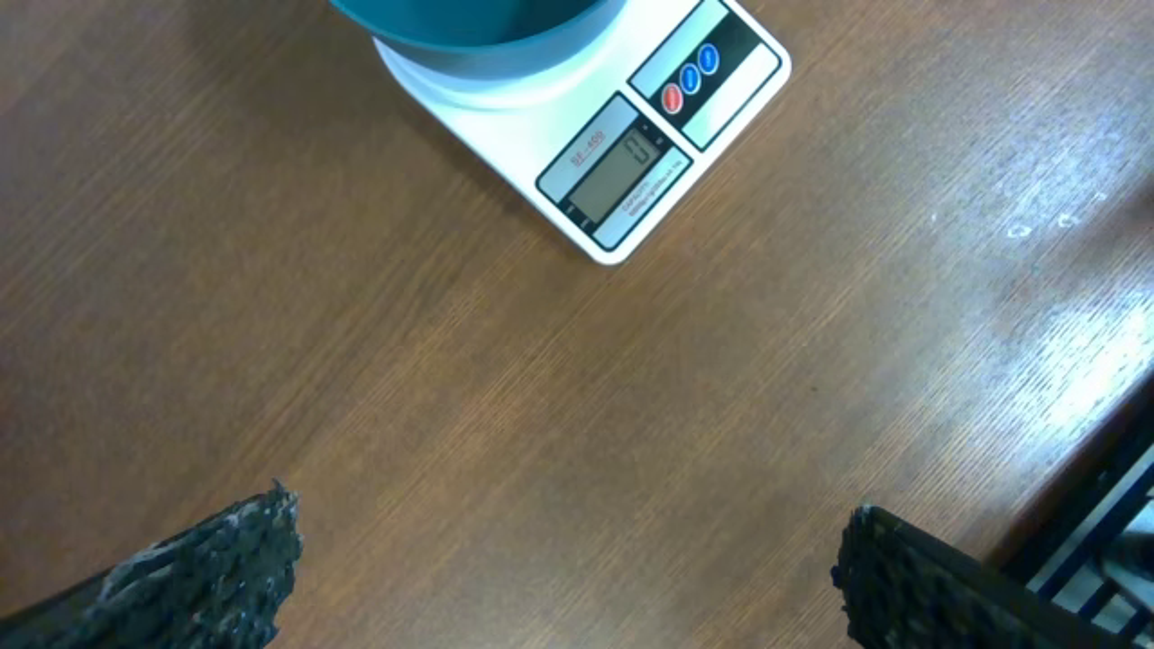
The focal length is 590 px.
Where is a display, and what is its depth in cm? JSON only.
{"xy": [635, 154], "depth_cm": 31.0}
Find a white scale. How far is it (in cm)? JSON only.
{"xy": [603, 132], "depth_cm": 30.9}
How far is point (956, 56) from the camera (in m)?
0.326
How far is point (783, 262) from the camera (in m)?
0.322
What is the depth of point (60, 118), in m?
0.345
